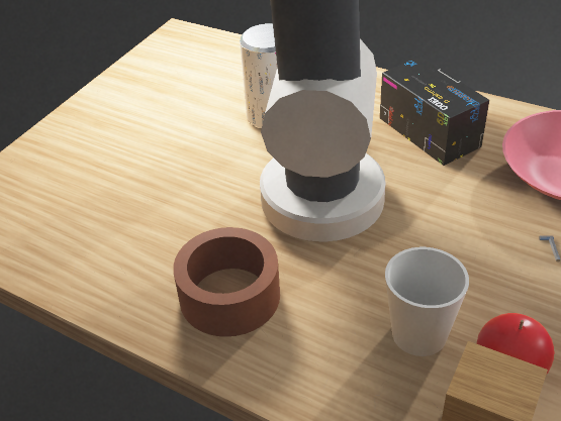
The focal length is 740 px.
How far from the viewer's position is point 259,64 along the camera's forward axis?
89.5 cm

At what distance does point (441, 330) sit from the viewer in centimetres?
66.9

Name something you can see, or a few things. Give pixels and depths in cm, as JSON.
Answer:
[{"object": "box", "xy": [433, 110], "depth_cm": 86.9}, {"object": "block", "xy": [490, 405], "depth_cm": 58.1}]

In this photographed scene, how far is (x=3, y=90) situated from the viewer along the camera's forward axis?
227.5cm

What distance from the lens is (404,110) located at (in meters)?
0.92

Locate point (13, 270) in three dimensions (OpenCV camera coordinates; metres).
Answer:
(-0.291, 0.065, 0.801)

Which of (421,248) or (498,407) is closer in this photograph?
(498,407)

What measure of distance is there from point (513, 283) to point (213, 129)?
1.391 ft

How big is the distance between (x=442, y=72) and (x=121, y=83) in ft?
1.48

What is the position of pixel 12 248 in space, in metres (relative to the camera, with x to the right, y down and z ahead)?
(-0.301, 0.043, 0.825)

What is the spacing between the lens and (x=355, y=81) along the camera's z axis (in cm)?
72.1

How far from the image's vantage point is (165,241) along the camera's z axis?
82.3cm

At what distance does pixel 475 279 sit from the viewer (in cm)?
76.6

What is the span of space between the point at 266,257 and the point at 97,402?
84.9 centimetres

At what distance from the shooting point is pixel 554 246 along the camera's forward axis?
31.04 inches

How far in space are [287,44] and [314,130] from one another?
0.287 ft

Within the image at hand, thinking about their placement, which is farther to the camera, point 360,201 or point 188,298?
point 360,201
